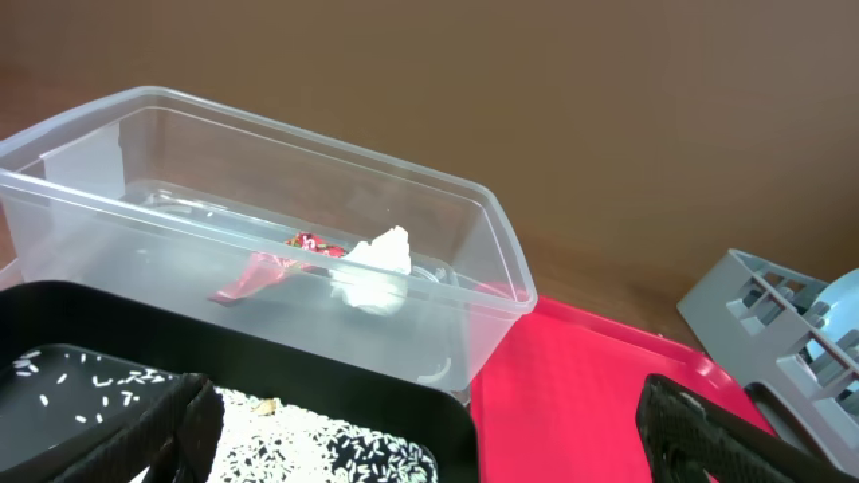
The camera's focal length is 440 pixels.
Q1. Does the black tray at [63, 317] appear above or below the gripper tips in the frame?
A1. above

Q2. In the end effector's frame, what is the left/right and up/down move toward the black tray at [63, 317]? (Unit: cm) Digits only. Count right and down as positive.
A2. -21.1, 7.6

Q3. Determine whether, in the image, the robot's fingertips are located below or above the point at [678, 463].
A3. above

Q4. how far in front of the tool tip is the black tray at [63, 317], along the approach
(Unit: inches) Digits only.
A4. 5.2

